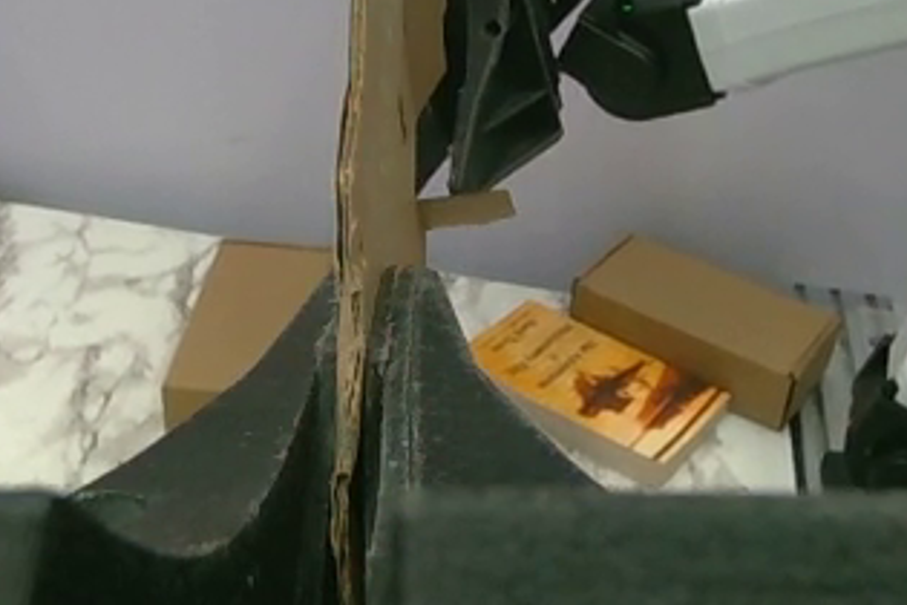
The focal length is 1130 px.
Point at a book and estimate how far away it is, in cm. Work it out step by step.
Pixel: (608, 399)
Endpoints: (477, 339), (696, 443)
Apparent size = √((696 - 477)² + (443 - 339)²) = 242 px
Actual size ≈ 17.6 cm
Distance from the camera = focal length · actual size / apparent size = 1130 · 17.6 / 242 = 82.2 cm
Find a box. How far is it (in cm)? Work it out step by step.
Pixel: (755, 341)
Endpoints: (576, 280), (820, 377)
Apparent size = √((820 - 576)² + (377 - 280)²) = 263 px
Actual size ≈ 19.1 cm
Distance from the camera = focal length · actual size / apparent size = 1130 · 19.1 / 263 = 82.1 cm
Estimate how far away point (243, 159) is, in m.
1.01
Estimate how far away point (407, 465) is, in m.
0.08
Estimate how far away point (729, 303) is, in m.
0.86
